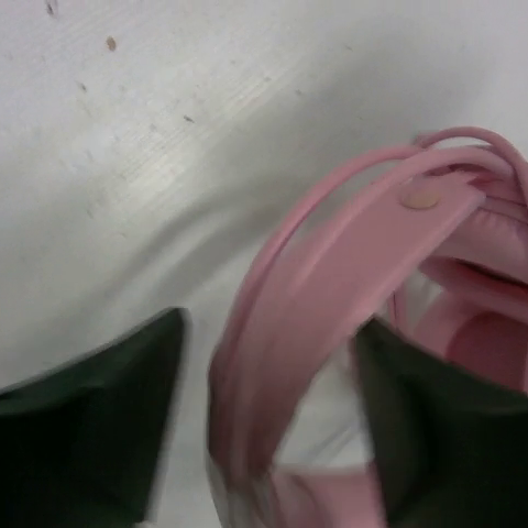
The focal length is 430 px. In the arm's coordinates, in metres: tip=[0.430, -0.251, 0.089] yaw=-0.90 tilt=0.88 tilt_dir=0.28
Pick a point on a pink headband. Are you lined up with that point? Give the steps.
Pink headband: pixel (369, 237)
Where the gripper would land if it went straight down: (205, 287)
Gap right in the picture ~ 0.007 m
Gap up in the picture ~ 0.028 m
Picture right, in the arm's axes = (cos(yaw), sin(yaw)) = (cos(-0.90), sin(-0.90)) = (0.622, -0.783)
Picture up, in the arm's axes = (-sin(yaw), cos(yaw)) = (0.783, 0.622)
Move = gap right * picture right + gap up * picture up = 0.007 * (0.622, -0.783) + 0.028 * (0.783, 0.622) = (0.026, 0.012) m
Goal = tip + move = (0.430, -0.251) + (0.026, 0.012) = (0.456, -0.239) m
Length of the move = sqrt(0.026**2 + 0.012**2) = 0.029 m
Lined up (within 0.02 m)? 0.029 >= 0.02, so no
